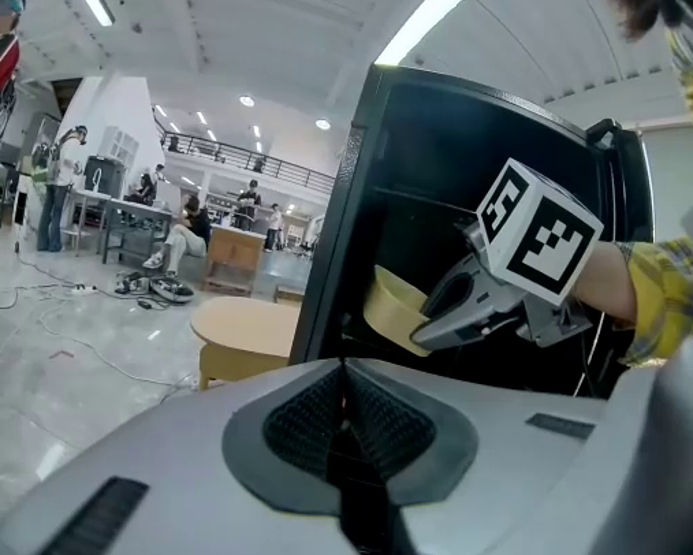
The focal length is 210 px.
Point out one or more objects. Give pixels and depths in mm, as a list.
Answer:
- fridge (444, 168): 276 mm
- container (392, 309): 238 mm
- low round wooden table (246, 332): 700 mm

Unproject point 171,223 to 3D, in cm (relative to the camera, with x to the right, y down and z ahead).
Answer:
(-227.1, -65.5, 214.8)

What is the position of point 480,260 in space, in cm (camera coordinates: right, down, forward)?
(13.7, -1.5, 18.8)

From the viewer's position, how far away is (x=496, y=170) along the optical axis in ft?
0.83

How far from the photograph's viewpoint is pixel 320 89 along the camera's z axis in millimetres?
2126

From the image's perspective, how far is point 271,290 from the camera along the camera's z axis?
2596 mm

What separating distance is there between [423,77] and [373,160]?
137 mm

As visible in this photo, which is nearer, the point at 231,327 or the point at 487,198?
the point at 487,198

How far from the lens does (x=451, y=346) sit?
0.21 metres

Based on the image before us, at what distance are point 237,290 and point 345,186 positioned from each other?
255.2 centimetres

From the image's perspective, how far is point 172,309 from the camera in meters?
1.46

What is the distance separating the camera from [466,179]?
27.4 centimetres

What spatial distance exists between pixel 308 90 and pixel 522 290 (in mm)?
3358

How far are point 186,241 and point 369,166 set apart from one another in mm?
2712

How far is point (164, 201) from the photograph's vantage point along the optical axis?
2.12m

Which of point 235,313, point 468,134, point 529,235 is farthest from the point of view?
point 235,313

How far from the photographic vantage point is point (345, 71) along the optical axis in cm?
160.3

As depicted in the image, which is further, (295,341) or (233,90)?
(233,90)
